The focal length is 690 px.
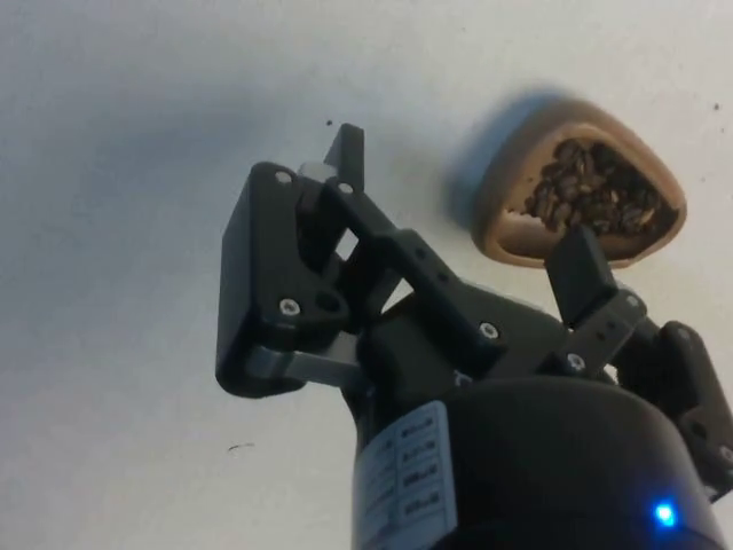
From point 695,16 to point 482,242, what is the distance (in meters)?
0.118

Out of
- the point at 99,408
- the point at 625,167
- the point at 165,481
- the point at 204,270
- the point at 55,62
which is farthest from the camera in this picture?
the point at 165,481

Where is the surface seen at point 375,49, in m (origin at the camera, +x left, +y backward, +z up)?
(-0.002, -0.269, 0.091)

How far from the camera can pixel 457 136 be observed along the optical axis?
0.968 feet

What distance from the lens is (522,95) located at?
0.285 meters

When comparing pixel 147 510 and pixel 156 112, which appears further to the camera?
pixel 147 510

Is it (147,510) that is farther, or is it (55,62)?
(147,510)

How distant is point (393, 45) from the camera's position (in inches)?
10.54

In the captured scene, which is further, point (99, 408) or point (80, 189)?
point (99, 408)

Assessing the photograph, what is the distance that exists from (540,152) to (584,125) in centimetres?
1.9

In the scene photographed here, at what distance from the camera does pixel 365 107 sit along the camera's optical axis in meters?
0.283

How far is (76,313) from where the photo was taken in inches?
13.51

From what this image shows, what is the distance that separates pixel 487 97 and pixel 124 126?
147 mm

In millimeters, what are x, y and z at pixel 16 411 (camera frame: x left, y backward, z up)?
(194, -386, -68)

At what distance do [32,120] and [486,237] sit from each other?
0.622ft

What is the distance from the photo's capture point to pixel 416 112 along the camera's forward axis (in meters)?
0.287

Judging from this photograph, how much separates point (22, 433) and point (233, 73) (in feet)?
0.832

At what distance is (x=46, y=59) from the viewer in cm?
26.2

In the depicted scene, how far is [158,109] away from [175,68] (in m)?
0.019

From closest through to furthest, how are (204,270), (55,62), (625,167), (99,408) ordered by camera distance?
1. (55,62)
2. (625,167)
3. (204,270)
4. (99,408)

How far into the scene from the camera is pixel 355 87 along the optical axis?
27.8 centimetres

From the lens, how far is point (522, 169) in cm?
27.8

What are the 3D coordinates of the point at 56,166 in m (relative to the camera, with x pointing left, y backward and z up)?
(0.130, -0.292, 0.050)
